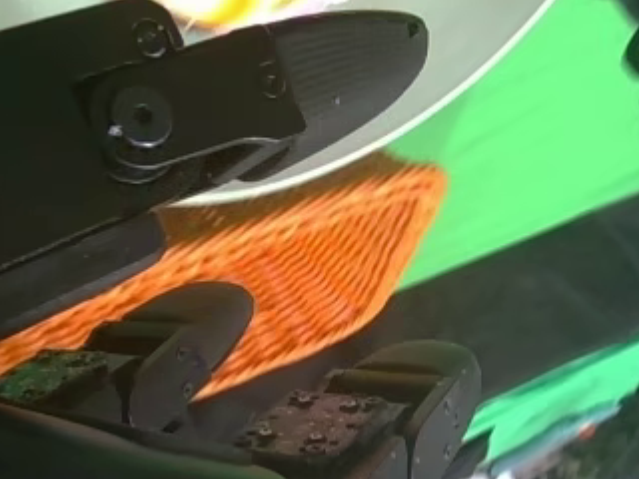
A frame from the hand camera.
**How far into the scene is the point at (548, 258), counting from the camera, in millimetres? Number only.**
1106

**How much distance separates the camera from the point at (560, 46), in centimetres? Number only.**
50.5

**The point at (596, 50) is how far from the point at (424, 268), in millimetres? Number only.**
263

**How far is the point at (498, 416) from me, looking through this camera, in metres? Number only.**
1.115

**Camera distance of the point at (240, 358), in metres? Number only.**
0.484

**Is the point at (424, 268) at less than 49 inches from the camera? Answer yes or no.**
yes

